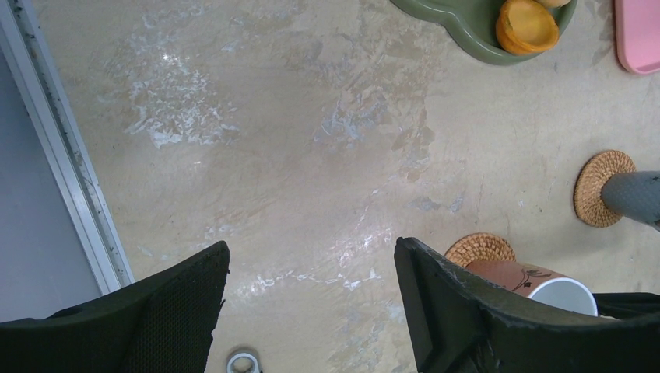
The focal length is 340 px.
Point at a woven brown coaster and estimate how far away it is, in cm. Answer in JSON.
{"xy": [610, 163], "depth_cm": 40.6}
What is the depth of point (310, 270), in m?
0.333
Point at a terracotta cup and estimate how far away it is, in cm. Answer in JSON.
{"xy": [532, 281], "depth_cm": 28.4}
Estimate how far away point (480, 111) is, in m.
0.355
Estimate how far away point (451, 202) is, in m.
0.363
